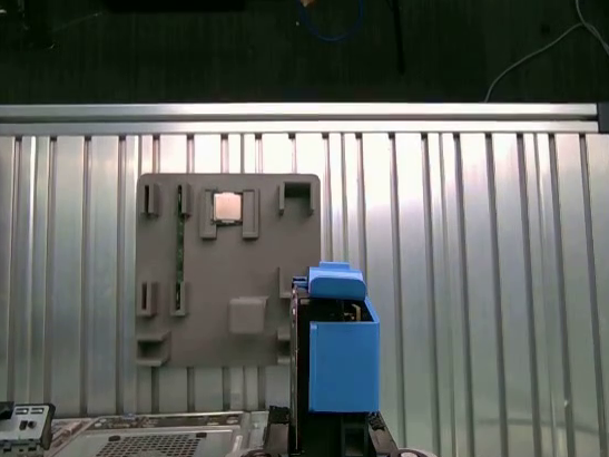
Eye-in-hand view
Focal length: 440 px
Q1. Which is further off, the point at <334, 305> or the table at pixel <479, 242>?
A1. table at pixel <479, 242>

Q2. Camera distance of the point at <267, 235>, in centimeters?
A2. 50.2

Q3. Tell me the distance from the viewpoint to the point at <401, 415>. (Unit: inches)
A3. 19.6

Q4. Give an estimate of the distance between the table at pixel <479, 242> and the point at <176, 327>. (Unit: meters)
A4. 0.364

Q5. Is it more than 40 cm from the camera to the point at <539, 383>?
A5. yes

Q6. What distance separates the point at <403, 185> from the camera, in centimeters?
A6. 52.5

